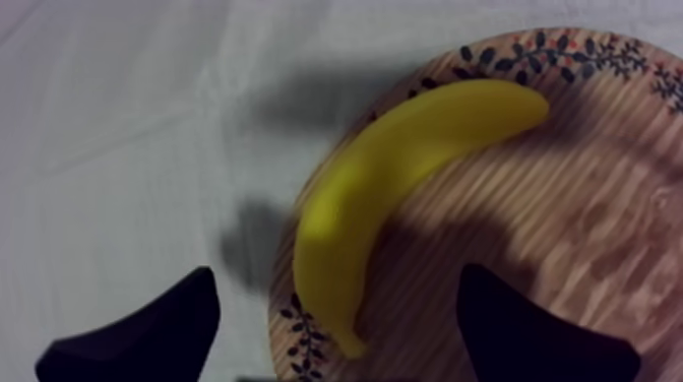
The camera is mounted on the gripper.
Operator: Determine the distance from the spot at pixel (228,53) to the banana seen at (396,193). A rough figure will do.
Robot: 14 centimetres.
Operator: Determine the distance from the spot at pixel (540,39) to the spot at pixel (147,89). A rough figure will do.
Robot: 24 centimetres.
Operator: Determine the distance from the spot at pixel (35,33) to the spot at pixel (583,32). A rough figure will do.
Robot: 46 centimetres.
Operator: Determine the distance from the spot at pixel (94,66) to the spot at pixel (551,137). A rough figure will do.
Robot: 32 centimetres.
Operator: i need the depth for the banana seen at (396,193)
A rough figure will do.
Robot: 15 centimetres.
